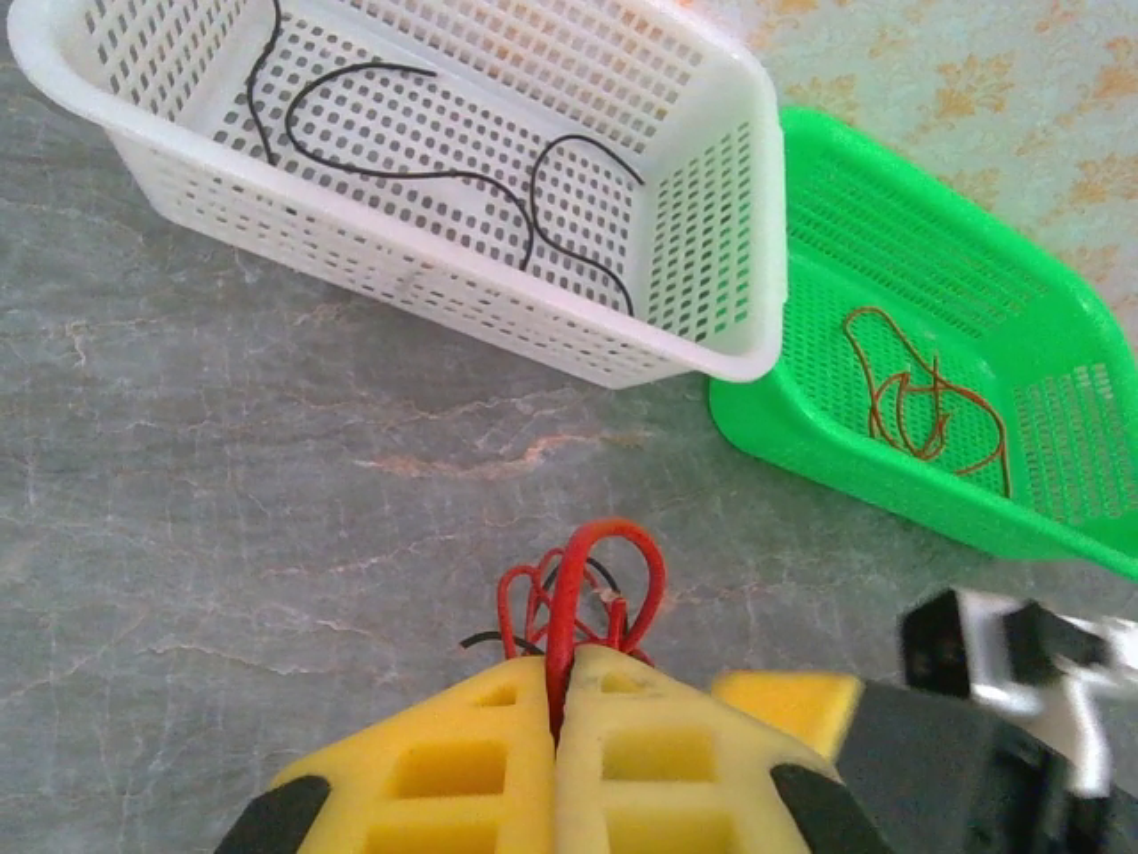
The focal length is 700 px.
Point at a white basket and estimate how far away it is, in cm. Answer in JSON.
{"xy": [633, 75], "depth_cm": 47.2}
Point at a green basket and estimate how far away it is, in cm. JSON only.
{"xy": [1017, 330], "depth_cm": 60.5}
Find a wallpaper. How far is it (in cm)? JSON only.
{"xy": [1009, 96], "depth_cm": 47.0}
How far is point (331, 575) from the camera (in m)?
0.32
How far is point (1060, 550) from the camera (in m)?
0.47
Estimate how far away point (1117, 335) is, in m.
0.56
